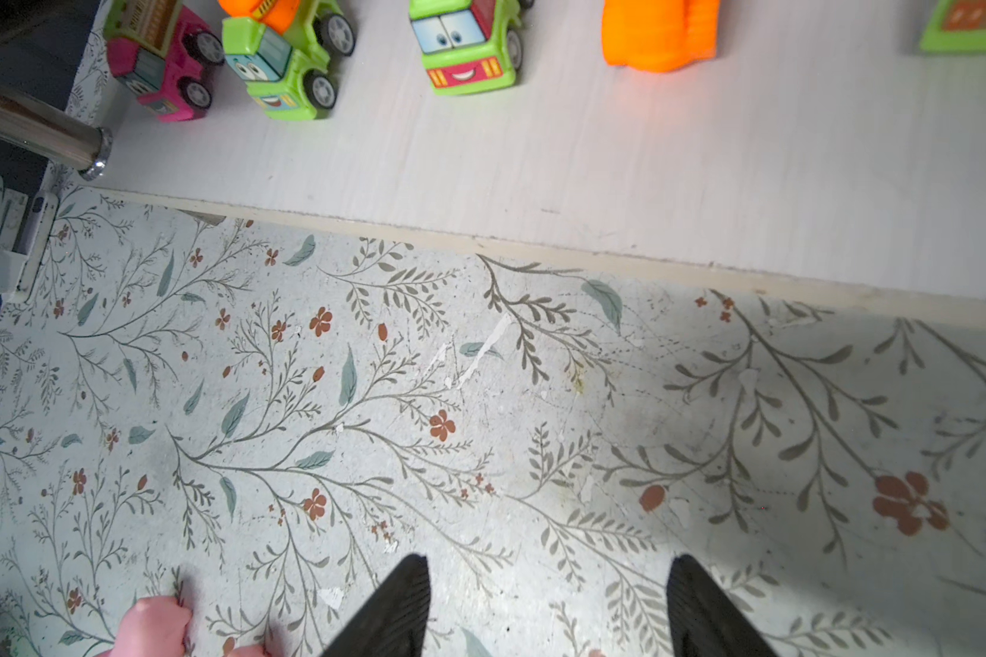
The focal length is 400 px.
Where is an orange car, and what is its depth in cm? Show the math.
Pixel: (659, 35)
Endpoints: (602, 36), (716, 36)
Span in pixels = 716 - 602 = 114 px
Physical span: about 2.8 cm
Distance from the camera = focal length * physical span / span in pixels = 400 * 2.8 / 114 = 9.8 cm
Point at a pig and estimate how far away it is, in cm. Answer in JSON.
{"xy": [147, 652], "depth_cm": 21.7}
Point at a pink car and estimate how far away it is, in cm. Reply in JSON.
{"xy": [163, 46], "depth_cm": 17.9}
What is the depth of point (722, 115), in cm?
10.3
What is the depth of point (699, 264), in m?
0.10
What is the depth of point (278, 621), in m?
0.21
